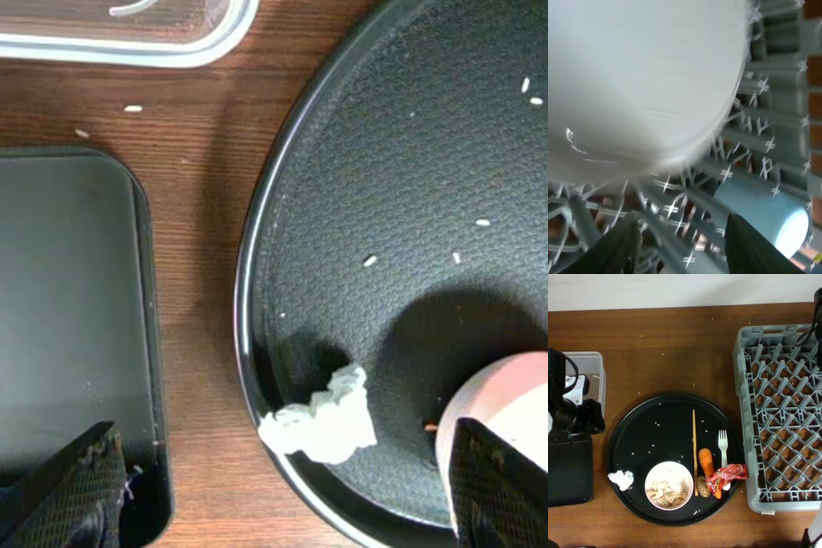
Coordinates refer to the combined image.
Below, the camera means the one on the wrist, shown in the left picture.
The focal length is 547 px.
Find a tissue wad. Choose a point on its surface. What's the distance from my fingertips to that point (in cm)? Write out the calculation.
Where the fingertips would meet: at (285, 450), depth ~ 9.5 cm
Tissue wad: at (320, 416), depth ~ 25.7 cm
Forward = object depth - fingertip depth = 25.7 - 9.5 = 16.2 cm
Right of the fingertips ~ 1.5 cm
Down from the fingertips ~ 4.1 cm
Distance = sqrt(forward**2 + right**2 + down**2) = sqrt(16.2**2 + 1.5**2 + 4.1**2) = 16.8 cm
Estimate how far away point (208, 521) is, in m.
0.303
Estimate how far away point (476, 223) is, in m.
0.267
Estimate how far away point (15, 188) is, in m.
0.230
